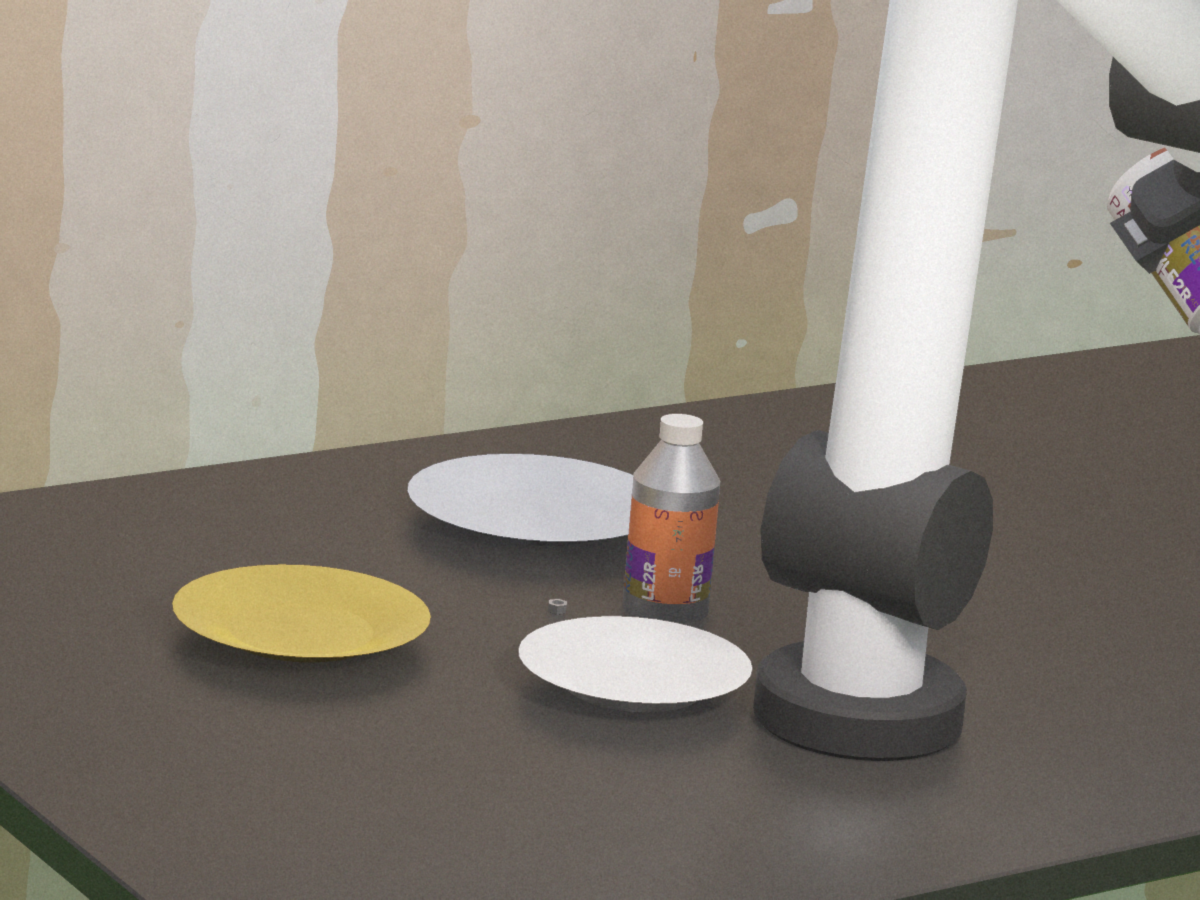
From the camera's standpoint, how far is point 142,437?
351.7 cm

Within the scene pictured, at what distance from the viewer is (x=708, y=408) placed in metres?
3.635

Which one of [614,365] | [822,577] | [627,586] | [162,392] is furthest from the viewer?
[614,365]

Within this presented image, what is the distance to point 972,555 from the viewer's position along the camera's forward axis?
9.685ft

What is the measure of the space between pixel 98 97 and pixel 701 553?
2.065ft

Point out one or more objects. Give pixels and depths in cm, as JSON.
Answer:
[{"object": "bottle", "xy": [672, 527], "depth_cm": 312.8}]

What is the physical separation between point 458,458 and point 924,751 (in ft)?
1.966

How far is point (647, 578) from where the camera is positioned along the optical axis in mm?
3145

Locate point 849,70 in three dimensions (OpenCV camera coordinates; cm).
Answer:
(21.5, -32.8, 380.4)

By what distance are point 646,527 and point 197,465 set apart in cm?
55.3

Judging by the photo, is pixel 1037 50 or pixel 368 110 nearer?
pixel 368 110

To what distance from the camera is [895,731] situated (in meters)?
2.927

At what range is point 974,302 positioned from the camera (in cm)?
396.7

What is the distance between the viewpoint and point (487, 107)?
11.827ft

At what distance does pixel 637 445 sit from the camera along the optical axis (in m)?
3.529

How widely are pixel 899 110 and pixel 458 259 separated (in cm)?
84.4

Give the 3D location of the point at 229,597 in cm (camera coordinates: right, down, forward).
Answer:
(-26.1, 10.4, 310.5)

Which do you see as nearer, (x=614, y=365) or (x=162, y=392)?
(x=162, y=392)
